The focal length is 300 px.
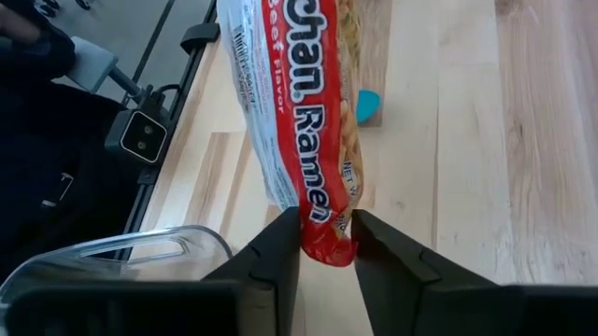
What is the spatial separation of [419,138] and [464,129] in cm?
3.3

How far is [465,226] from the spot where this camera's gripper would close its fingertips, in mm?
140

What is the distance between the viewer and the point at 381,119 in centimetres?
25.9

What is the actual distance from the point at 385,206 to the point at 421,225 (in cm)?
2.8

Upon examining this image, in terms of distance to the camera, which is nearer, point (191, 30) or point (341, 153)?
point (341, 153)

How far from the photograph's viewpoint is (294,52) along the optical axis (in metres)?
0.09

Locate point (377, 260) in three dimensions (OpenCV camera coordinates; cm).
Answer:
(2.0, 2.4, 7.8)

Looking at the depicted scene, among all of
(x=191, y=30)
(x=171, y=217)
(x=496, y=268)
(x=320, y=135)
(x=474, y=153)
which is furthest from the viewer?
(x=191, y=30)

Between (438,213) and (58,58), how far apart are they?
2.671ft

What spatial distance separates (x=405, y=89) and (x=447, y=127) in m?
0.05

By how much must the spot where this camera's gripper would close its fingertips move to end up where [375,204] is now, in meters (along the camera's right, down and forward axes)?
(0.048, 0.008, 0.122)

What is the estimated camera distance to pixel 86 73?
0.65m

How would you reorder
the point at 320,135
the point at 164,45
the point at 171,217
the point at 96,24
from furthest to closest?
the point at 96,24 → the point at 164,45 → the point at 171,217 → the point at 320,135

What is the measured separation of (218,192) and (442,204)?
195 millimetres

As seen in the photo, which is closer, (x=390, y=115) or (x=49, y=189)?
(x=390, y=115)

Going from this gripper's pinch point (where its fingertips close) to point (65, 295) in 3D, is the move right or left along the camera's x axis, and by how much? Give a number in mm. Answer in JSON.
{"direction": "left", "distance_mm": 37}

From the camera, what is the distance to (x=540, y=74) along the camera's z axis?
8.85 inches

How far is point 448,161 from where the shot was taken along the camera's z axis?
224mm

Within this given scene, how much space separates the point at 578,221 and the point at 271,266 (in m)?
0.21

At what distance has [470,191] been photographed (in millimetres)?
210

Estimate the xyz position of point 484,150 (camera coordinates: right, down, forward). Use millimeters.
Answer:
(134, -14, 218)

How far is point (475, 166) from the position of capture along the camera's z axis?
0.708 ft

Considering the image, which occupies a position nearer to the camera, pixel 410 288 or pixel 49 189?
pixel 410 288

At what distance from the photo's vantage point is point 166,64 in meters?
1.92

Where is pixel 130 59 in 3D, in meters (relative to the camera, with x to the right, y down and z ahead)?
(-1.174, -0.773, 2.104)

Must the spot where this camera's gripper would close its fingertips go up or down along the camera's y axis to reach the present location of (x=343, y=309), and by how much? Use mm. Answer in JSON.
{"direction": "down", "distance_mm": 78}

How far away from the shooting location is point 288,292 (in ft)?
0.24
